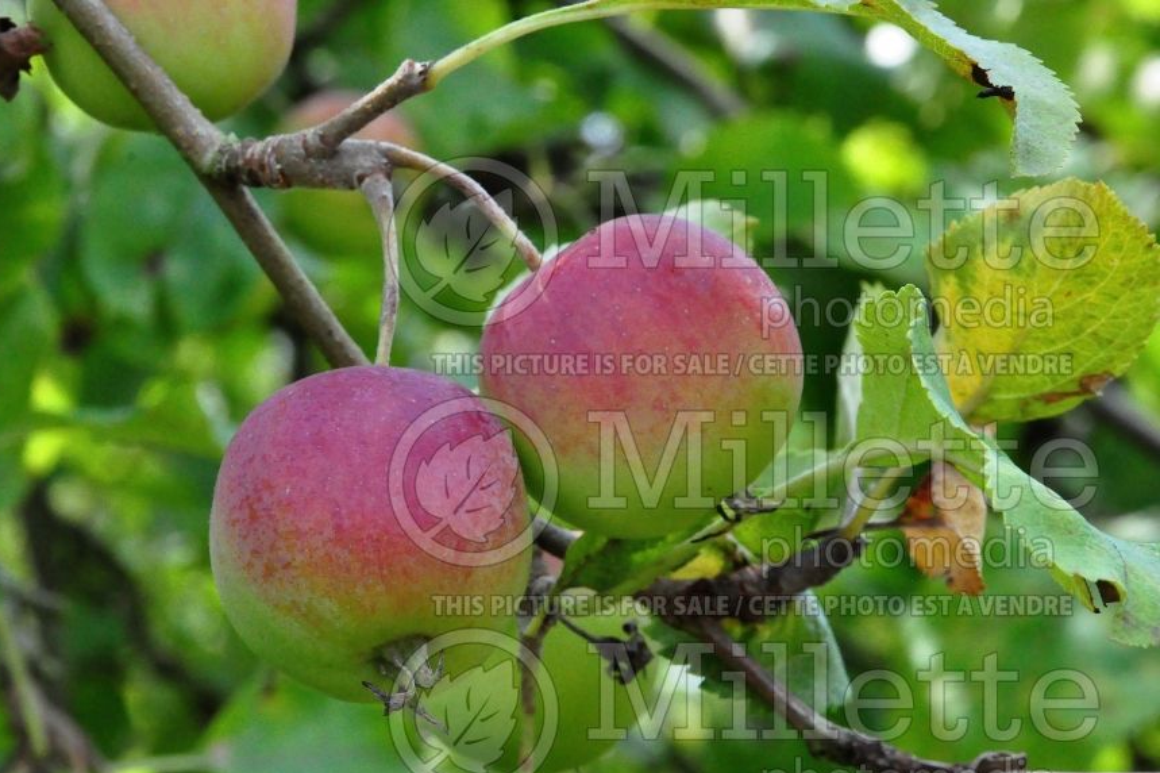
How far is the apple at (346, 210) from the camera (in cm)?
108.3
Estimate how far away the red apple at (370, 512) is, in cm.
61.2
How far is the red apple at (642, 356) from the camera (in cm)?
62.3
